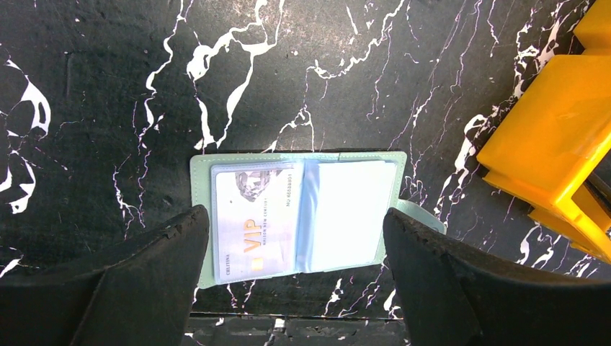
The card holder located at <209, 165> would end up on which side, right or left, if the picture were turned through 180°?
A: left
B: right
B

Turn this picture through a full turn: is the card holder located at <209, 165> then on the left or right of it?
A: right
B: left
B

